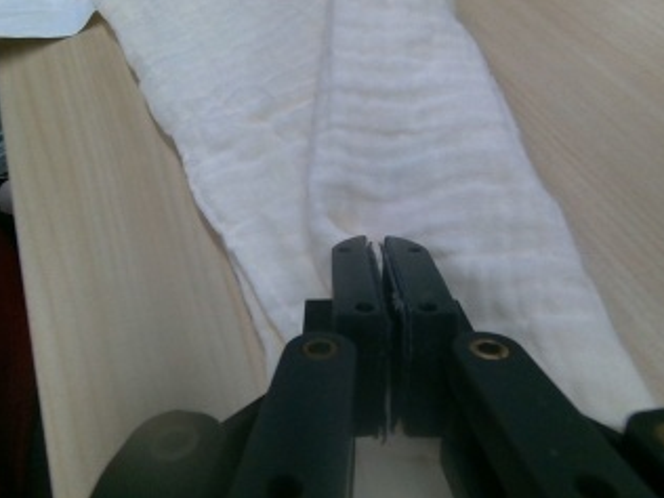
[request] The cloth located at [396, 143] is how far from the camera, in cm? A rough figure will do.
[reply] about 13 centimetres
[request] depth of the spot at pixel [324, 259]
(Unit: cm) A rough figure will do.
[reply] about 11 centimetres
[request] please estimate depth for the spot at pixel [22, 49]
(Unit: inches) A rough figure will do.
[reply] about 8 inches
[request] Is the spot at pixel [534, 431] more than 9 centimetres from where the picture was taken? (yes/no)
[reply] no
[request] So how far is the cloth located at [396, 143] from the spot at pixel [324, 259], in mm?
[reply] about 42 millimetres
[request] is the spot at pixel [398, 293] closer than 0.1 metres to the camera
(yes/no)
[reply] yes
